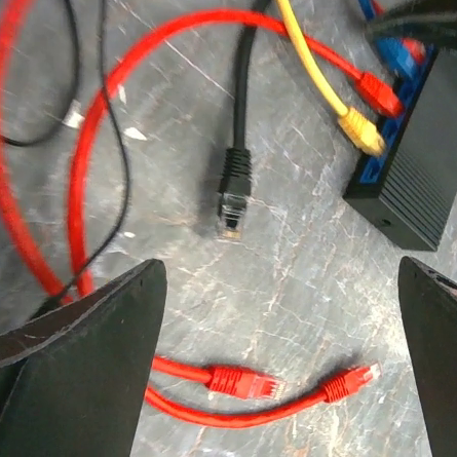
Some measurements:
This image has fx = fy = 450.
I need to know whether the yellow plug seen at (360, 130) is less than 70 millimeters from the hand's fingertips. no
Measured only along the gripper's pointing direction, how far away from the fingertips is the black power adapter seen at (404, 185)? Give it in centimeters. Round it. 10 centimeters
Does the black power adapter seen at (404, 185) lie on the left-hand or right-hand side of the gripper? right
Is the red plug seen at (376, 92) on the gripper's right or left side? right
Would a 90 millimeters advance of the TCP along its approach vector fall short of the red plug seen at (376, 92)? yes
